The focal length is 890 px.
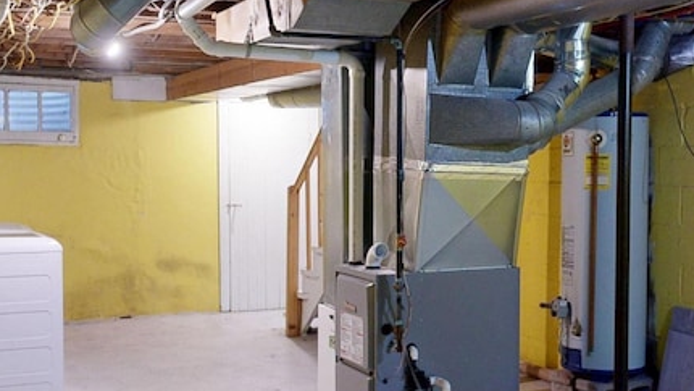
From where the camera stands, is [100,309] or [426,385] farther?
[100,309]

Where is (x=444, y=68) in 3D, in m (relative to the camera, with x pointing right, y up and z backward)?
(0.38, 0.49, -3.46)

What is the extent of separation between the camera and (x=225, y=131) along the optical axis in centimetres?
741

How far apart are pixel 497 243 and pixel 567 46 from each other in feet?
2.84

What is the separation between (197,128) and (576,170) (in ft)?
12.5

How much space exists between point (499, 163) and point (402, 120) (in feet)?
1.42

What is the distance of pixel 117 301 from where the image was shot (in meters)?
7.18

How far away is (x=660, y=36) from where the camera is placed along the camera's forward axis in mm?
4045

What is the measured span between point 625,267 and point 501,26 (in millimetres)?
1042

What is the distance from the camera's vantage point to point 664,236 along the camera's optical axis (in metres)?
4.44

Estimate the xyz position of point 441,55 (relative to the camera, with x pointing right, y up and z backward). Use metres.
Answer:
(0.37, 0.54, -3.46)

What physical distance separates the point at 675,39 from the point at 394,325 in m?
1.99

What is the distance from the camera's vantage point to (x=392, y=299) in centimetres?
350

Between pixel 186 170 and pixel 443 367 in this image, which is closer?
pixel 443 367

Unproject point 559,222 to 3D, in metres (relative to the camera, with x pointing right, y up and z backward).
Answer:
(1.22, -0.15, -5.04)

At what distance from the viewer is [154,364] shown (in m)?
5.53

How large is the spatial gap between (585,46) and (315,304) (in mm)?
3213

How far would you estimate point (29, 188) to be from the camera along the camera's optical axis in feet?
22.7

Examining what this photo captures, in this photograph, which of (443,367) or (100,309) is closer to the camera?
(443,367)

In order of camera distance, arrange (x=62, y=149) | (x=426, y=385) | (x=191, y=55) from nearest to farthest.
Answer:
(x=426, y=385)
(x=191, y=55)
(x=62, y=149)

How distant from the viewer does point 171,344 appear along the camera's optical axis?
6121 mm

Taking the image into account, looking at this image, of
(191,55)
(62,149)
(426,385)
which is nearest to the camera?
(426,385)

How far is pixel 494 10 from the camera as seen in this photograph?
311 cm
